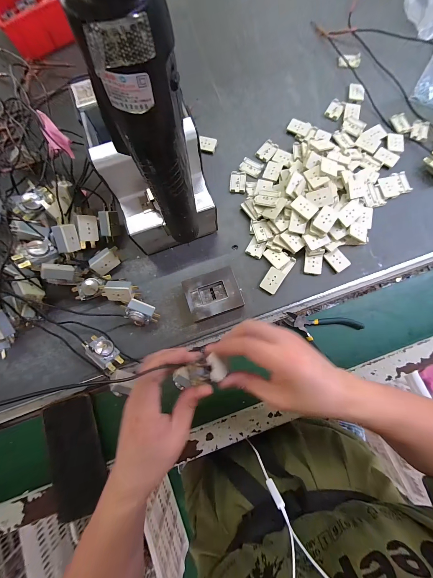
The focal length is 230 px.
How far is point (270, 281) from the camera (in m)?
0.363
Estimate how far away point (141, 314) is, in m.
0.332
